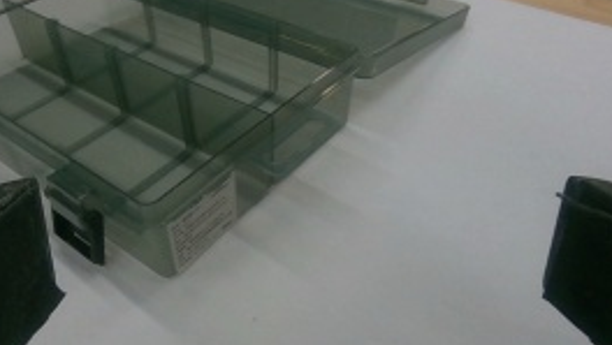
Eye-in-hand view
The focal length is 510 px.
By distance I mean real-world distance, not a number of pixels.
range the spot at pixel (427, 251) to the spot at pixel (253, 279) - 3 in
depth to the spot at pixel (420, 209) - 9 in
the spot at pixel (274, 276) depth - 7 in
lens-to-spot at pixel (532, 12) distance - 14 in
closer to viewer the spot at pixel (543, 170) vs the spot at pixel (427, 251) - the spot at pixel (427, 251)
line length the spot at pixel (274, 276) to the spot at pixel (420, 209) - 3 in
